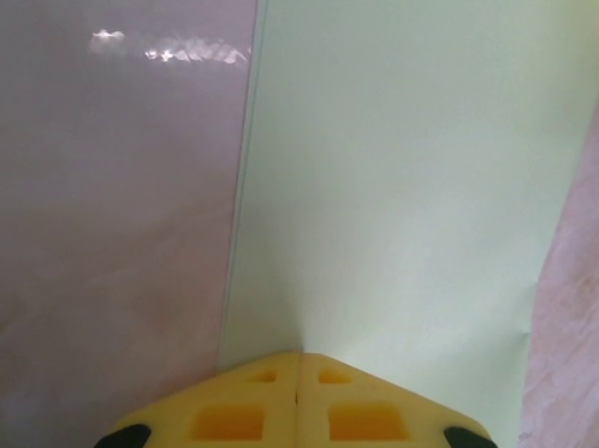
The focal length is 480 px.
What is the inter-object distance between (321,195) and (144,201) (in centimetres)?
2.9

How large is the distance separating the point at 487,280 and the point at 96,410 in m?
0.092

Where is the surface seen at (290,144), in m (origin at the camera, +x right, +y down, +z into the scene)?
(-0.001, -0.012, 0.070)

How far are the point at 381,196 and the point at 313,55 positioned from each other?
30mm

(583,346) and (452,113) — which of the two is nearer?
(452,113)

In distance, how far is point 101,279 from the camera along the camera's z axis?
0.207 ft

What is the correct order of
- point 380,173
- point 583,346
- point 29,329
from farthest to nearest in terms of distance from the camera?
point 583,346 > point 380,173 > point 29,329

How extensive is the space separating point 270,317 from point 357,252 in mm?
20

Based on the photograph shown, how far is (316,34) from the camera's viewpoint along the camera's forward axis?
65mm

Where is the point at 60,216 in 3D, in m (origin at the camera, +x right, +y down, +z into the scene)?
(-0.029, -0.001, 0.057)

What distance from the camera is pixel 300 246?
80 millimetres

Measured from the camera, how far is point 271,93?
0.213 ft

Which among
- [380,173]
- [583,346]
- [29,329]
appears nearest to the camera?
[29,329]

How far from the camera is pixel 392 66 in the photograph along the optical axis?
7.4cm

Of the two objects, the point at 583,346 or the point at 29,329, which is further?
the point at 583,346

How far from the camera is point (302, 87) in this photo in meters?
0.067

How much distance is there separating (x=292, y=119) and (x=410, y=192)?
0.032 metres

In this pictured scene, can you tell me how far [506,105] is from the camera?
9.4 cm

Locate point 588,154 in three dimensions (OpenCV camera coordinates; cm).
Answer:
(7.5, -1.8, 12.2)

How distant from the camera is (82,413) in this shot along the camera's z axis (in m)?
0.071

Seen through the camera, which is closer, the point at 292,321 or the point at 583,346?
the point at 292,321

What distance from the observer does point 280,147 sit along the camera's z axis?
0.069m
